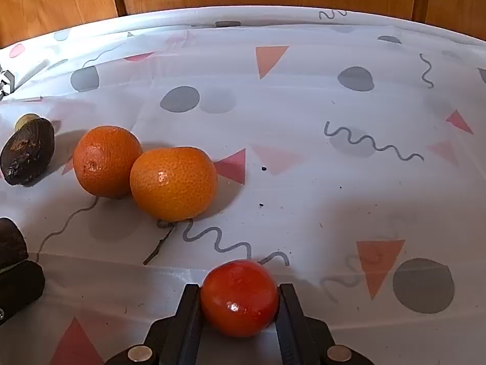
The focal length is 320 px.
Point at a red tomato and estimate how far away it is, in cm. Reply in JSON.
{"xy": [238, 294], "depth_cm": 10.4}
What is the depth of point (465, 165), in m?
0.170
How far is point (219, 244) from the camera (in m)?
0.145
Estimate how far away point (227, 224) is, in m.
0.152
